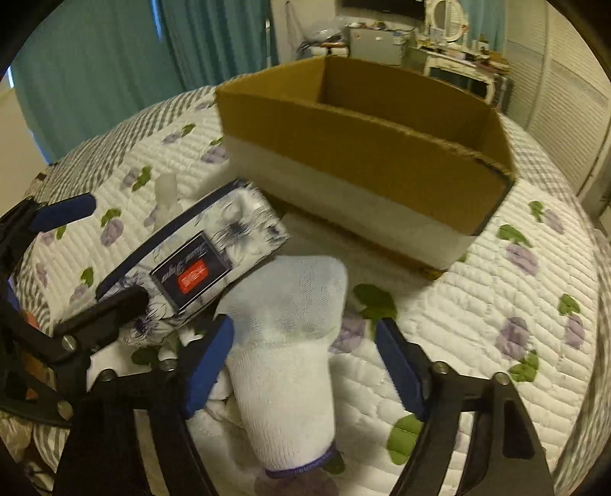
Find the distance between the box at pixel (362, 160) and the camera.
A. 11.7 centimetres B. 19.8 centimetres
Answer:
A
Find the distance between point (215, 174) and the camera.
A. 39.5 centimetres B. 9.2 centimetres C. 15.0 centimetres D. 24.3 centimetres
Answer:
D
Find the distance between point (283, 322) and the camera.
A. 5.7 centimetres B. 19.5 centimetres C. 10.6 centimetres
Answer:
C
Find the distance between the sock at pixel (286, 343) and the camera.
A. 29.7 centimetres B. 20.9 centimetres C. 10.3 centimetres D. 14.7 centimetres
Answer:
C
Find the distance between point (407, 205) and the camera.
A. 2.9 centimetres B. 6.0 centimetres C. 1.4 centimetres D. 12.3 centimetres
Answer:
D
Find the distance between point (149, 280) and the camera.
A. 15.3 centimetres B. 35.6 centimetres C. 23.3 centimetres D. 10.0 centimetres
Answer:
D
